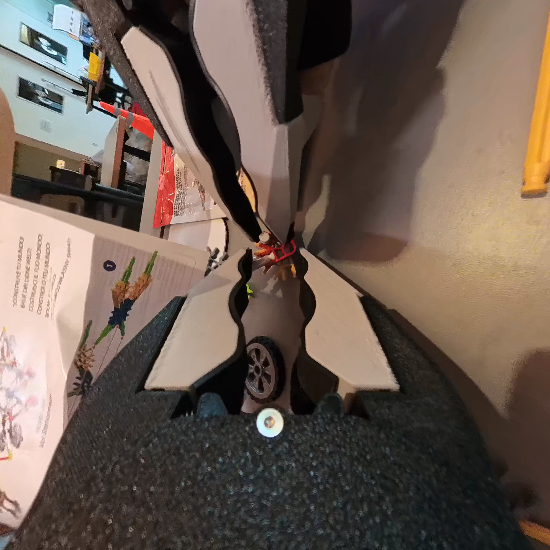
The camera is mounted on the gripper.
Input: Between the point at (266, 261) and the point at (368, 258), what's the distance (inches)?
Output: About 2.3 in, straight-line.
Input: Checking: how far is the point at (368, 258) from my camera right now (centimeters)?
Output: Roughly 12.0 cm.
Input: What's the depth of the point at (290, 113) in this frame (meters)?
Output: Approximately 0.078 m.
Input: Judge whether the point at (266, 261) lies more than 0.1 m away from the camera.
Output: Yes.
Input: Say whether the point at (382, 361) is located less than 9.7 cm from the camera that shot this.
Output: Yes.
